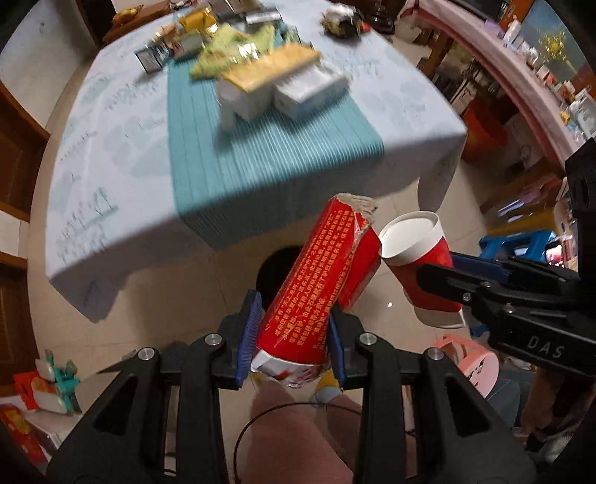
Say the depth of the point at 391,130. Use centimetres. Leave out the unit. 23.0
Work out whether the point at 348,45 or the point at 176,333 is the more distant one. point at 176,333
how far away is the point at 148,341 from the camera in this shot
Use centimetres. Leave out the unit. 73.3
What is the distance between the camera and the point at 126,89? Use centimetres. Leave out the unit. 25.3
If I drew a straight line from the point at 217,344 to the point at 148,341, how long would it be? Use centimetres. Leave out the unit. 95.8
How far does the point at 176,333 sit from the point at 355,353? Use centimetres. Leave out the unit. 89.9
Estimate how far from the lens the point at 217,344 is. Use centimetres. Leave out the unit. 7.1
